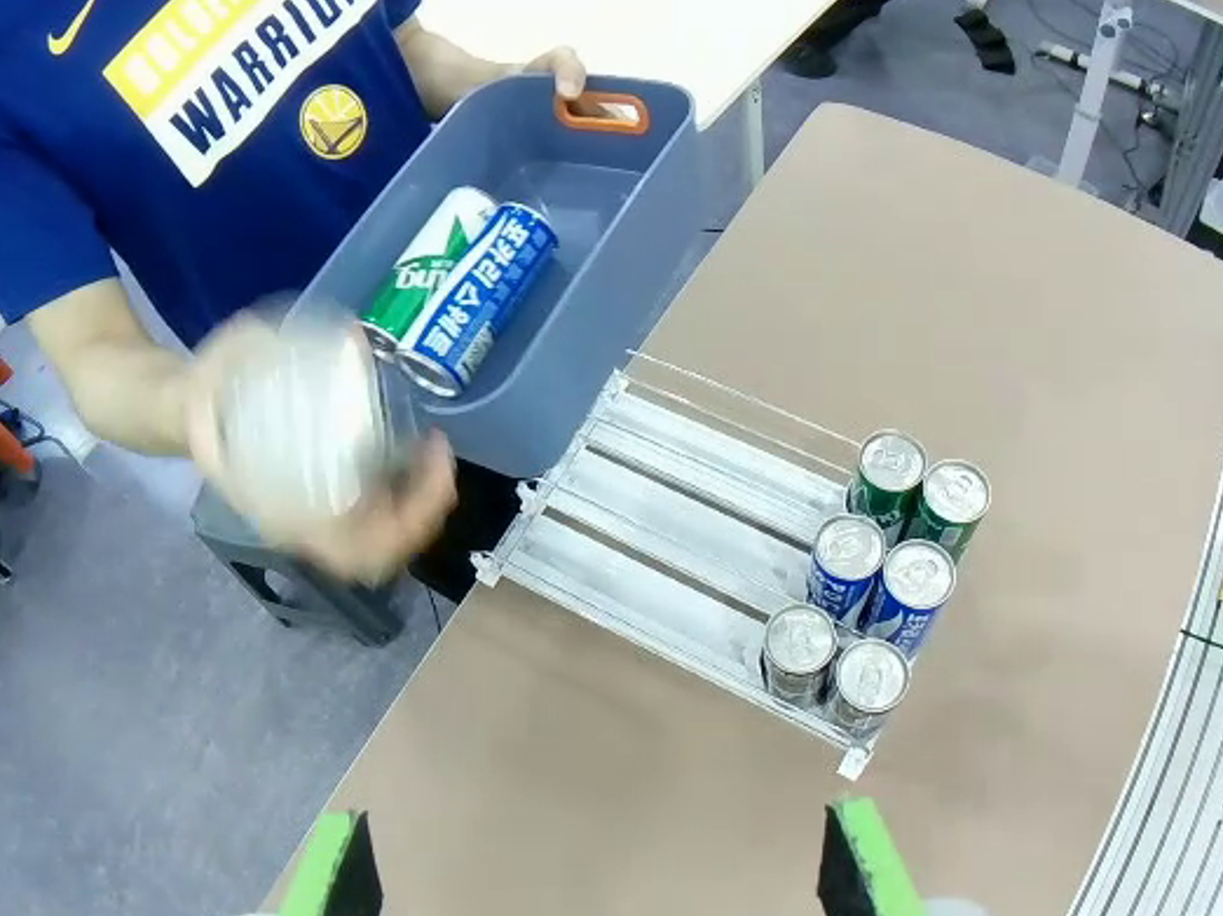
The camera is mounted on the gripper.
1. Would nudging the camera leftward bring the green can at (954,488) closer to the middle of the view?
no
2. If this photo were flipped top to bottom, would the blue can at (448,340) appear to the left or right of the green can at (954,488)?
left
